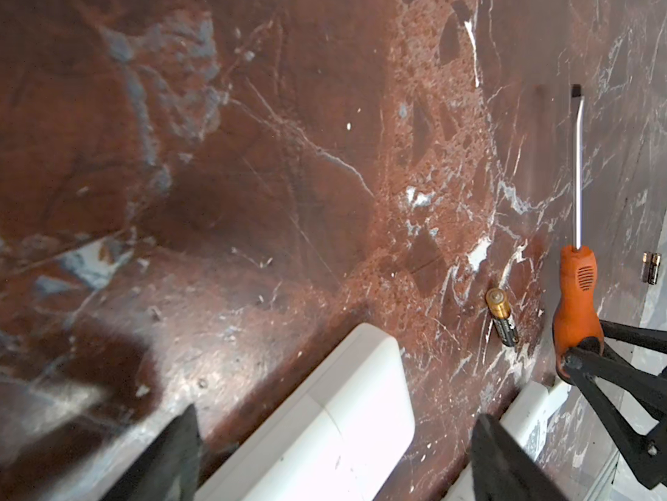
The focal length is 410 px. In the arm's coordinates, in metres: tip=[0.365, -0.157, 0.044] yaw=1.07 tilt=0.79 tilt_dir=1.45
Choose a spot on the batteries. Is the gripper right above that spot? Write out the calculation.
Batteries: pixel (502, 316)
Spot straight below the gripper: (245, 372)
Error right in the image ≈ 0.156 m
Error up in the image ≈ -0.032 m, ignoring height (the point only appears above the landing spot because of the viewpoint)
Image right, in the arm's axes = (cos(yaw), sin(yaw)) = (cos(1.07), sin(1.07)) = (0.480, 0.877)
Image up, in the arm's axes = (-sin(yaw), cos(yaw)) = (-0.877, 0.480)
Move = error right × image right + error up × image up = 0.156 × (0.480, 0.877) + (-0.032) × (-0.877, 0.480) = (0.103, 0.121) m
Target = tip + move = (0.365, -0.157) + (0.103, 0.121) = (0.468, -0.036) m
Length of the move = √(0.103² + 0.121²) = 0.159 m
Lined up (within 0.02 m)? 0.159 ≥ 0.02, so no
